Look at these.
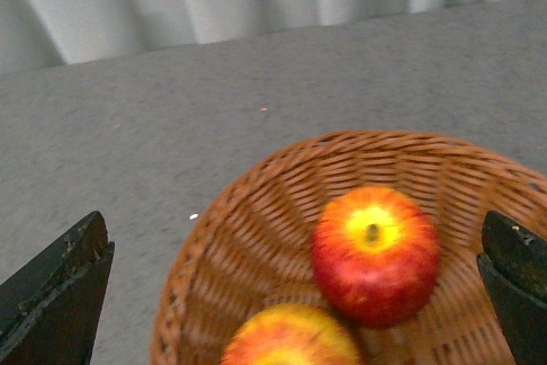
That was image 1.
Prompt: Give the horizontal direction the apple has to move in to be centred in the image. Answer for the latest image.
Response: Left

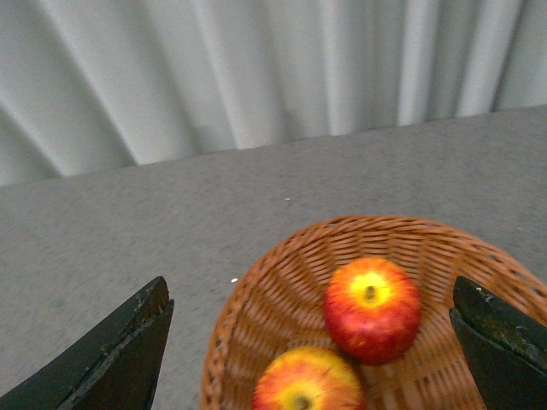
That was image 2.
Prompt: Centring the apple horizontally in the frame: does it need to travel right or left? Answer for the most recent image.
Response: Left

